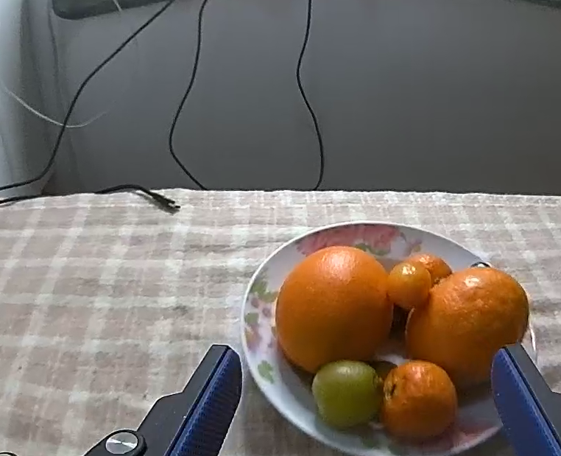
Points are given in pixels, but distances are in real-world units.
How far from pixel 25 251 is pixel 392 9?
51.7 centimetres

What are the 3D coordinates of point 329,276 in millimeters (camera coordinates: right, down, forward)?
(25, 25, 232)

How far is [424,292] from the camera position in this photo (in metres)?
0.224

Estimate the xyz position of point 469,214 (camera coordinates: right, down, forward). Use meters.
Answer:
(0.172, -0.013, 0.390)

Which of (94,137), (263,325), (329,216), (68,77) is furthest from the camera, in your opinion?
(94,137)

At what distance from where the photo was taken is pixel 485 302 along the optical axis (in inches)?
8.11

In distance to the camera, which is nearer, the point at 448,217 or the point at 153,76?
the point at 448,217

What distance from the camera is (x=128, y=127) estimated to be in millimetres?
630

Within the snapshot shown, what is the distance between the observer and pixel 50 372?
0.254 m

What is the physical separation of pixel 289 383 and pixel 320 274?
0.199ft

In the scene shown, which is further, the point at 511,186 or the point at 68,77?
the point at 511,186

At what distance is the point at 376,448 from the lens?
0.633 ft

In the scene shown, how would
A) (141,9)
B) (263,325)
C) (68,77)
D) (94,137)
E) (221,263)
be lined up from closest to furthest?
(263,325) < (221,263) < (141,9) < (68,77) < (94,137)

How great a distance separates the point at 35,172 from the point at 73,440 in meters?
0.503

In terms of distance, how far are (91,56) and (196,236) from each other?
375 millimetres

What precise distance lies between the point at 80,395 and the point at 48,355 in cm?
4.1

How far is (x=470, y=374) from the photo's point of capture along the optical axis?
20.6 centimetres

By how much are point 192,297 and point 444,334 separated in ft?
0.567

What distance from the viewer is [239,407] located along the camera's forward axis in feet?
0.797

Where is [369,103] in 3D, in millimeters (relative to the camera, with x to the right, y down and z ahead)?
(126, -182, 634)

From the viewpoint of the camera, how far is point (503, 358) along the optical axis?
0.097m

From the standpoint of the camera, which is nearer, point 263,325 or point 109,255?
point 263,325

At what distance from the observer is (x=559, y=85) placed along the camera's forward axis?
0.612 m
